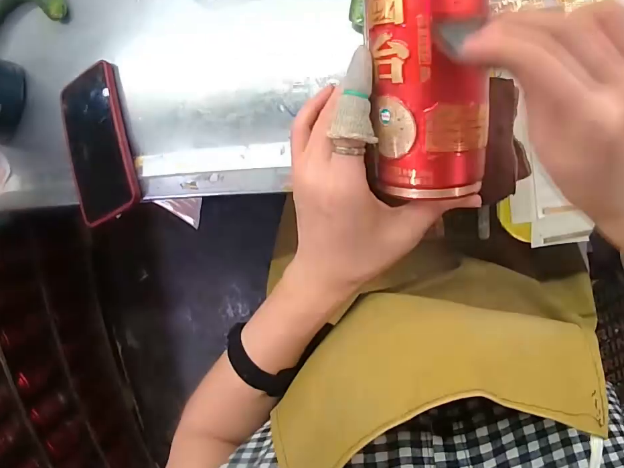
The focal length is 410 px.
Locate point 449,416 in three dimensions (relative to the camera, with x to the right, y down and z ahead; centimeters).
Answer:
(7.2, 10.5, 20.7)

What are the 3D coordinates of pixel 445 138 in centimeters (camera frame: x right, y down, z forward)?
(8.4, -6.1, 24.9)

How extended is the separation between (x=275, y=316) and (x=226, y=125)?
18.2 centimetres

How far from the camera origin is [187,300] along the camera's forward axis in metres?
1.121

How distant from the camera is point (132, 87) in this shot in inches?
15.50

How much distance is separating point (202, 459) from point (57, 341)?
0.925 m

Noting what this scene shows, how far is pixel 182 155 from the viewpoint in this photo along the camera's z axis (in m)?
0.386

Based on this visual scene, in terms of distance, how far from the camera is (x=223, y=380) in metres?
0.345

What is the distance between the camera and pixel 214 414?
329 mm

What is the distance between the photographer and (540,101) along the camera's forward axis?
156mm

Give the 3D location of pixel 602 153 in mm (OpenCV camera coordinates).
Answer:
(133, -37, 154)

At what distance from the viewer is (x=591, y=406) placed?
156 millimetres

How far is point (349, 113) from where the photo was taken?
0.785ft

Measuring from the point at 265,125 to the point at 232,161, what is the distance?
4.6 centimetres

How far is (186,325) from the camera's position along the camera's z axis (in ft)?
3.810
